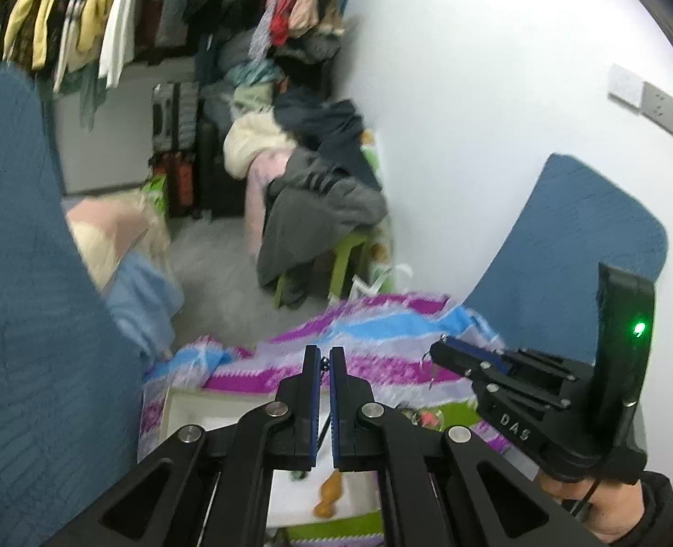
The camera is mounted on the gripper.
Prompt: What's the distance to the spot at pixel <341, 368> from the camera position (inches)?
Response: Approximately 4.1 in

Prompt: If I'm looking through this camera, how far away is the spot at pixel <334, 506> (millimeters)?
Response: Approximately 297 mm

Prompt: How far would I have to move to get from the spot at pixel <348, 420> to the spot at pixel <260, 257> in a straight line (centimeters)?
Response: Approximately 102.9 cm

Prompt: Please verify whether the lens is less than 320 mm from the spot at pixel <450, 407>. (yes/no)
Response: No

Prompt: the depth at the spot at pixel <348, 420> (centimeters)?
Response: Approximately 7.6 cm

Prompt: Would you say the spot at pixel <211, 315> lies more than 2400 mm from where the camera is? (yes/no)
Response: No

